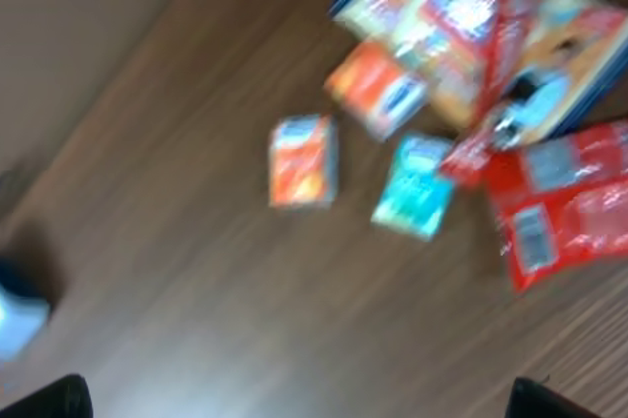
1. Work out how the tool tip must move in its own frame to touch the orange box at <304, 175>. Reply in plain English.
Using the gripper's own axes, the move from the fingertips to the orange box at <304, 175> is 0.3 cm to the right, 3.7 cm down and 30.0 cm forward.
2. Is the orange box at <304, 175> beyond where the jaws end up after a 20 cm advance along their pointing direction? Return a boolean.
True
